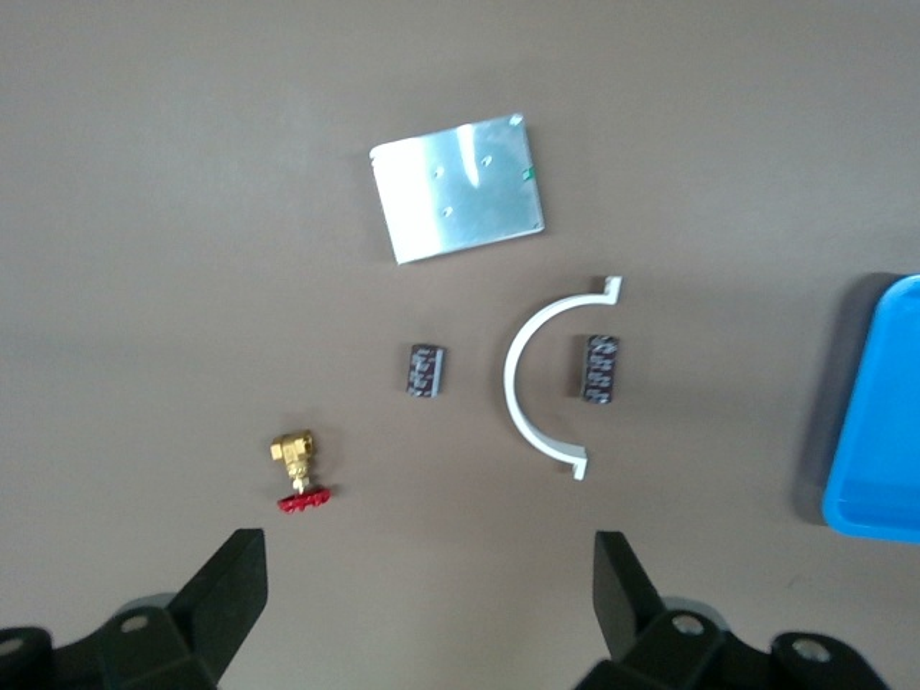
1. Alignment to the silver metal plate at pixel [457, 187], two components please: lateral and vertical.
4 mm to the right and 174 mm up
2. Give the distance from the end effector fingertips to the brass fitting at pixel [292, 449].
approx. 413 mm
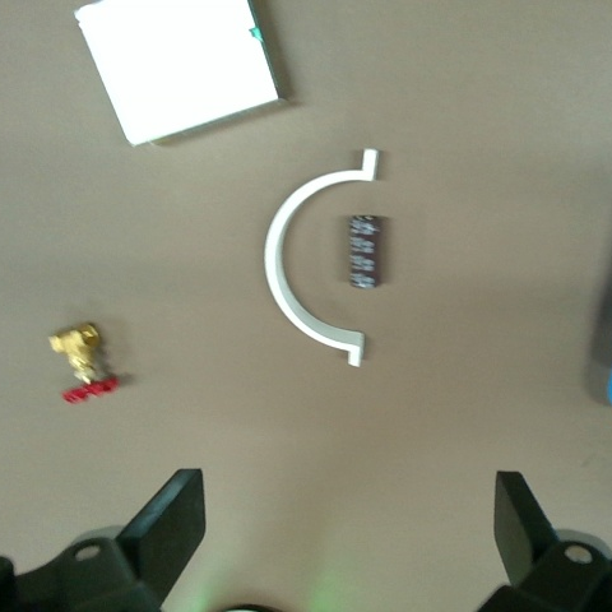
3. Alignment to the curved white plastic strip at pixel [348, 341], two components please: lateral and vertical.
20 mm to the left and 7 mm up
